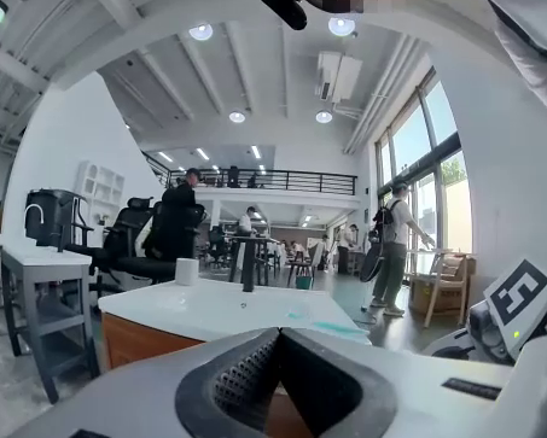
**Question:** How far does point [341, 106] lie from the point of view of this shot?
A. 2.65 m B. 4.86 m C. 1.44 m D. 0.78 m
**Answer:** B. 4.86 m

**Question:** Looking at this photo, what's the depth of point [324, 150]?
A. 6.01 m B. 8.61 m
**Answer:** A. 6.01 m

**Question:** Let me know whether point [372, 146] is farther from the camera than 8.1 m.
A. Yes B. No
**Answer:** B. No

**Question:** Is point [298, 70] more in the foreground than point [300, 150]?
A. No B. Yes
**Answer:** B. Yes

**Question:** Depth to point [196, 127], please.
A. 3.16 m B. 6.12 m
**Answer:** B. 6.12 m

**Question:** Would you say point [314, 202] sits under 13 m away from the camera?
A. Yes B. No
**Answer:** A. Yes

